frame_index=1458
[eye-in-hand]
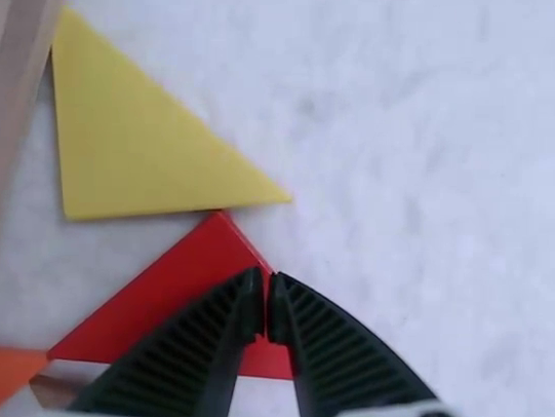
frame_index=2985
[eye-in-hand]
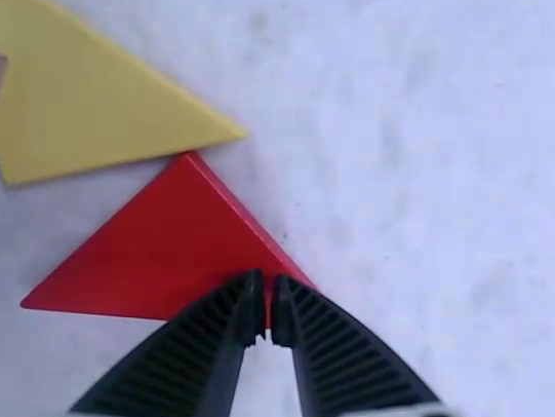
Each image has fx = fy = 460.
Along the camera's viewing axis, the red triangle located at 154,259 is 129 millimetres out.
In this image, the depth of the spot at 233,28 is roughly 122 millimetres.
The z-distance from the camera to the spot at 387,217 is 132 millimetres.
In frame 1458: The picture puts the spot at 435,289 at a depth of 146 millimetres.
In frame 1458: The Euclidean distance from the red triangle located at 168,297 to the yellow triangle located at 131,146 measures 48 millimetres.
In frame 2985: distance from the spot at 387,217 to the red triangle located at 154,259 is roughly 67 millimetres
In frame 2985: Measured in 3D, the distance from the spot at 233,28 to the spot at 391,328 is 97 millimetres.
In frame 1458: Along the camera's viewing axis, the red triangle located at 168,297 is 143 millimetres out.
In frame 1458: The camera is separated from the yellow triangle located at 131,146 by 143 millimetres.
